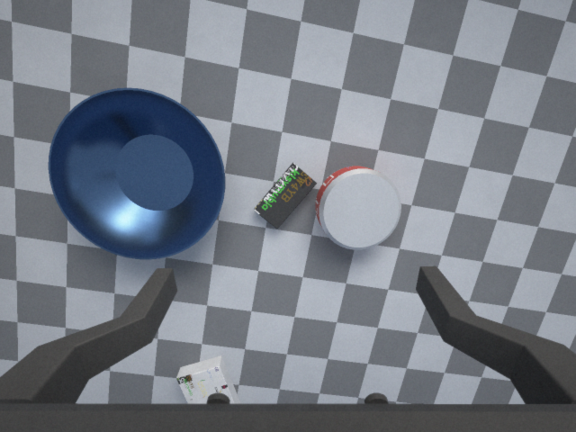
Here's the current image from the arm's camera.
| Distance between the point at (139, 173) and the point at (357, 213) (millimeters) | 228 mm |
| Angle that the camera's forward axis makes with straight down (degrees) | 15° |
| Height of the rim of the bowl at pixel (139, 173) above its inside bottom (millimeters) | 43 mm |
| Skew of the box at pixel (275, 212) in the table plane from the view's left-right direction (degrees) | 50° |
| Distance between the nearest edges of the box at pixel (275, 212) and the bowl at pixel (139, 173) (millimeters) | 40 mm |
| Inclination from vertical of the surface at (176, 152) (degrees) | 90° |
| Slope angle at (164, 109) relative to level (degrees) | 49° |
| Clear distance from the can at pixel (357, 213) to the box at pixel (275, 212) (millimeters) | 7 mm |
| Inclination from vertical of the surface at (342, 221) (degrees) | 90° |
